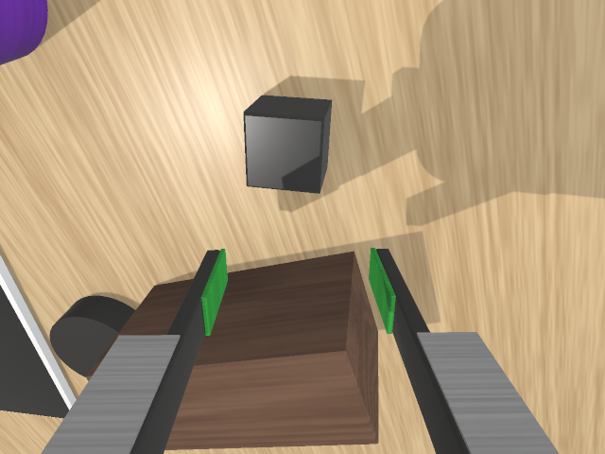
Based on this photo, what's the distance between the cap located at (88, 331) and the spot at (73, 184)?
8 cm
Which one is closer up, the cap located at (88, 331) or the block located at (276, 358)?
the block
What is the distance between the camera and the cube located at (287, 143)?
13 cm
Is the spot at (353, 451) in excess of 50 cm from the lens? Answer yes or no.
no
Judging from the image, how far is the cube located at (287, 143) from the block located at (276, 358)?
7 cm
